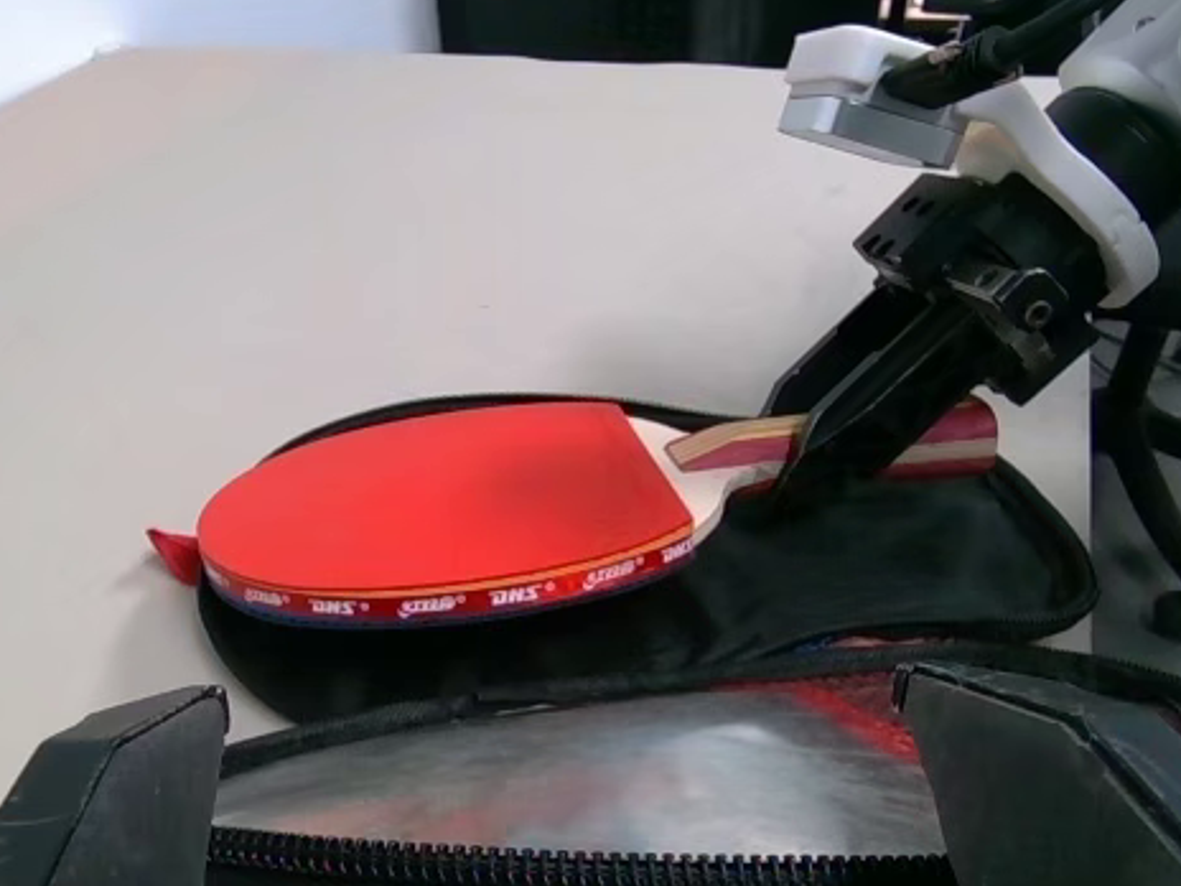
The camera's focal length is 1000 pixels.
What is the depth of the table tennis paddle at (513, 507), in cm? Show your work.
Actual size ≈ 18.9 cm
Edge pixels: (166, 561), (782, 466)
Size in the image = √((782 - 166)² + (561 - 466)²) = 623 px
Depth = focal length × actual size / size in the image = 1000 × 18.9 / 623 = 30.3 cm
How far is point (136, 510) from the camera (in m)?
0.34
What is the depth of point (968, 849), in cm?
9.1
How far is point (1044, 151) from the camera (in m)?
0.24
